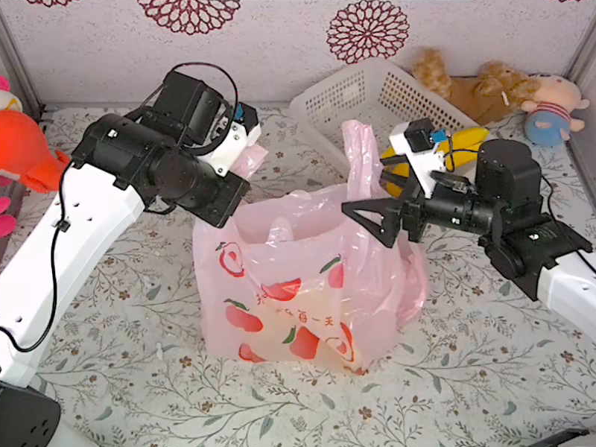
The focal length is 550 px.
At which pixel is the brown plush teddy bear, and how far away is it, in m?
(499, 89), 1.093 m
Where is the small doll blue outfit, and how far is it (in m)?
(548, 121), 1.123 m
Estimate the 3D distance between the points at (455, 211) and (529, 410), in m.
0.393
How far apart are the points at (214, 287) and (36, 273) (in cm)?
33.7
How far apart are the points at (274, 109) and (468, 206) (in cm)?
64.3
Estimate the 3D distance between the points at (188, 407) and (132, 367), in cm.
11.0
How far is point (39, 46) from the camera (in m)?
1.156
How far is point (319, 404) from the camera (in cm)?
83.9
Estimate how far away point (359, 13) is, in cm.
111.7
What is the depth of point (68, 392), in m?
0.853
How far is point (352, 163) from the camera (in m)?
0.712
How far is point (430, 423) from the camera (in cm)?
82.1
